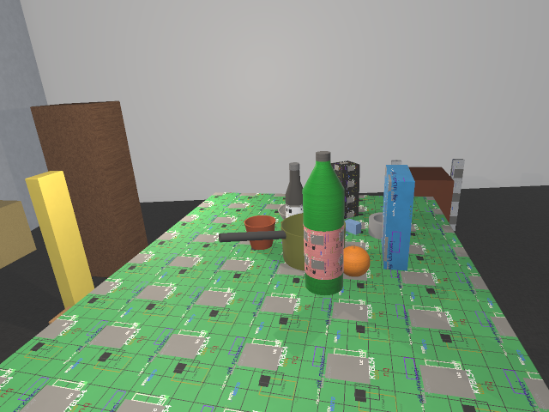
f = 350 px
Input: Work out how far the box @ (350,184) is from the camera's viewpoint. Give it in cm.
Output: 114.1 centimeters.
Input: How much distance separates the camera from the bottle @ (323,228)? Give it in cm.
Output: 71.2 centimeters.
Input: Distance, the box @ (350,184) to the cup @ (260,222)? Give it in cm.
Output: 33.2 centimeters.
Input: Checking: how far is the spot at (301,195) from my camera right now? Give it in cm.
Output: 98.5 centimeters.
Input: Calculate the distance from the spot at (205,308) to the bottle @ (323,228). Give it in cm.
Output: 30.7 centimeters.
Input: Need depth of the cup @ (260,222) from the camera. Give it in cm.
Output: 103.9 centimeters.
